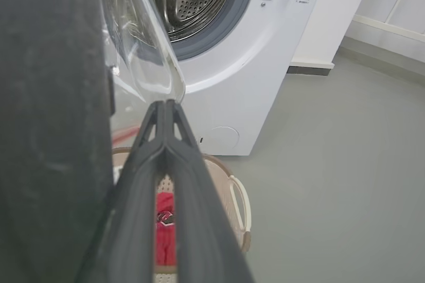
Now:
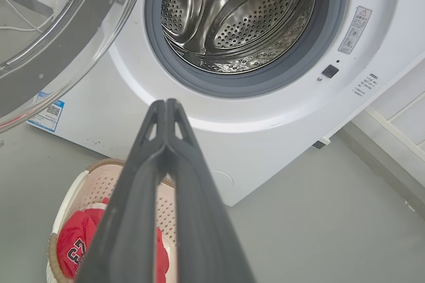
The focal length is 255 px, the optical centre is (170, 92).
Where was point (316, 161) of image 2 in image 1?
[325, 86]
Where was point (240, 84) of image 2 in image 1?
[202, 37]
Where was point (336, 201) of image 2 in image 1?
[357, 115]
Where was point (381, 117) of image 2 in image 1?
[377, 21]
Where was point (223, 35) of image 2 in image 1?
[182, 7]
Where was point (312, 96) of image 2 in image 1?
[265, 22]
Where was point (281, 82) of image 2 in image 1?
[232, 22]
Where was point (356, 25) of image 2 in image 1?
out of view
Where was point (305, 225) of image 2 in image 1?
[330, 147]
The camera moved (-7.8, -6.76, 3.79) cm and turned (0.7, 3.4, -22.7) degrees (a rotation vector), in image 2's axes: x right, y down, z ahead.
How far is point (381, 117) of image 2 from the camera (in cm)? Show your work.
Same point in image 1: (377, 21)
Lens distortion: too large to triangulate
Estimated depth ≈ 168.6 cm
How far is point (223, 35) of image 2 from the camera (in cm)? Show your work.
Same point in image 1: (182, 7)
Lens distortion: small
With the camera's turn undone = (182, 7) rotated by (-0.7, -3.4, 22.7) degrees = (198, 19)
Shift in x = 198 − 223 = -25 px
Pixels from centre = 198 − 170 = 28 px
Depth = (focal length × move right − pixels from centre × move ahead) / shift = (255 × (-7.8) − 28 × 3.79) / (-25) = (-1989 − 106.12) / (-25) = -2095.12 / (-25) = 83.8 cm
